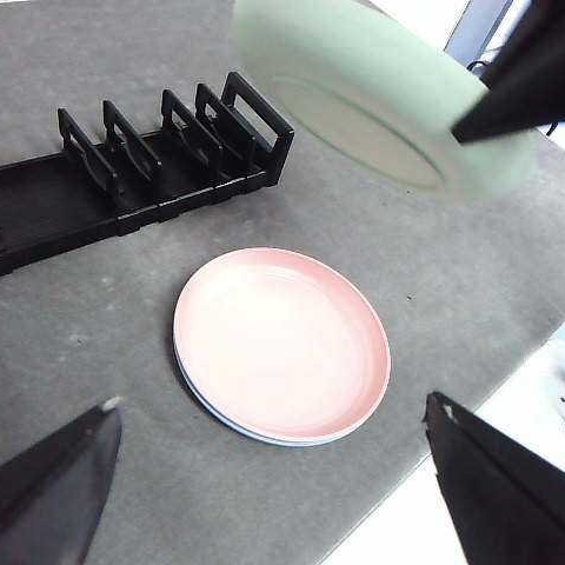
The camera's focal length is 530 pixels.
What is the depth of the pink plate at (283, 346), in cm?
47.6
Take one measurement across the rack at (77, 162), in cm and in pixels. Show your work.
True size ≈ 13.4 cm
Edges: (59, 108), (103, 237)
Size in pixels = sqrt((103 - 59)^2 + (237 - 108)^2) = 136 px
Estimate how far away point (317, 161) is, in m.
0.709
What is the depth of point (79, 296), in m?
0.485
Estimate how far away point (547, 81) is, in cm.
16.4
